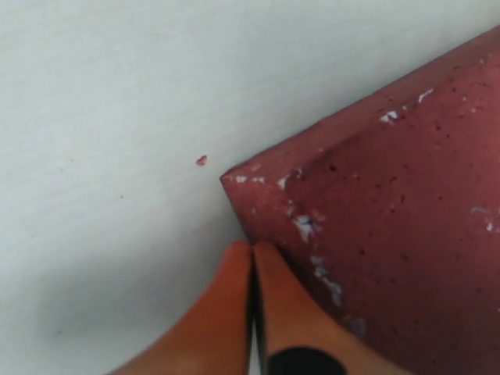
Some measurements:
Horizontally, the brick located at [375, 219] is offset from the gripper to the right.
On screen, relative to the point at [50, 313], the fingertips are higher.
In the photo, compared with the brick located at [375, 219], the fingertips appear lower.
